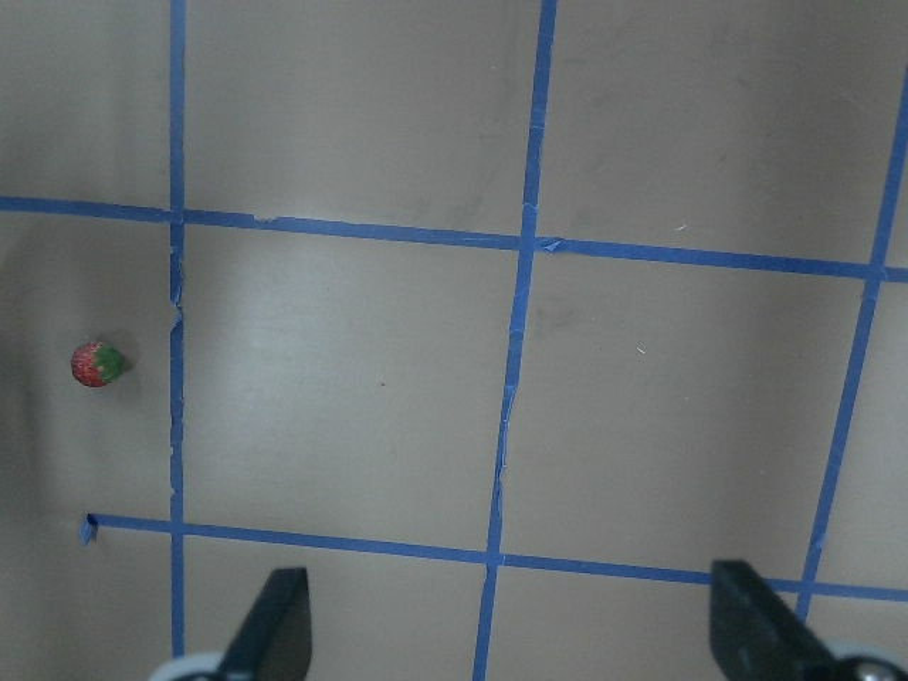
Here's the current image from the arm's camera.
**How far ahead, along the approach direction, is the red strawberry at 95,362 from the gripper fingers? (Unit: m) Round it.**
0.29m

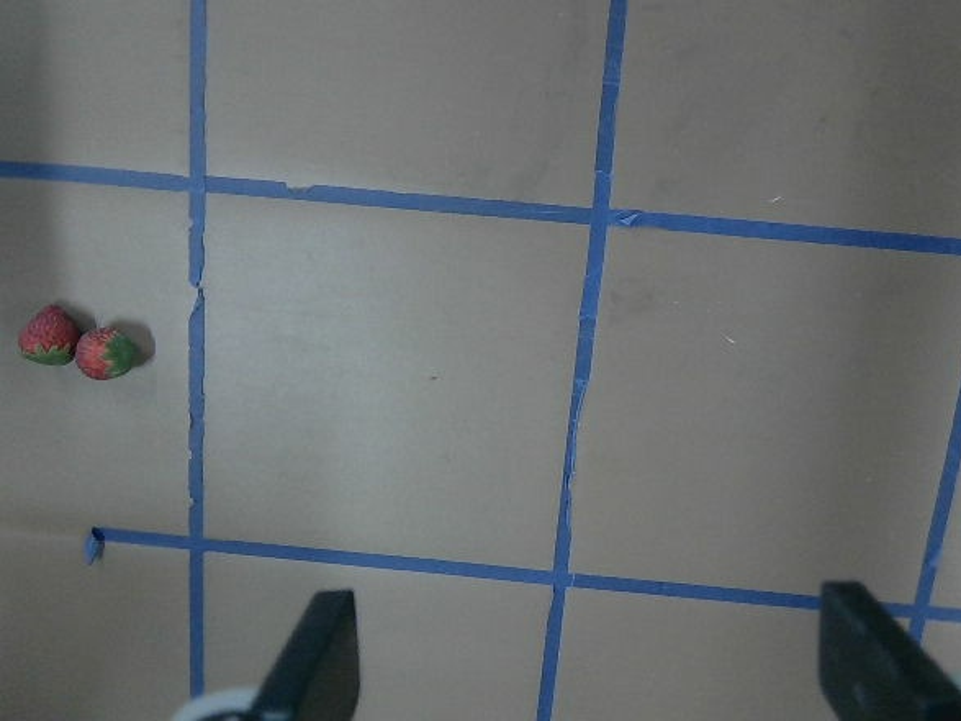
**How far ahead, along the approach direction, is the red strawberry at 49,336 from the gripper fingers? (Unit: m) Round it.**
0.30m

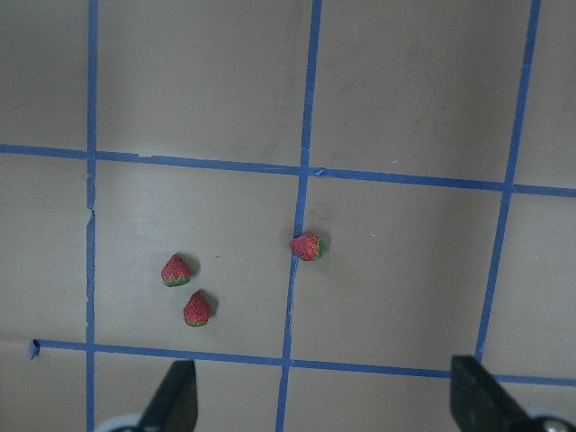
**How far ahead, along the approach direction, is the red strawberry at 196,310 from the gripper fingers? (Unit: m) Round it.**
0.32m

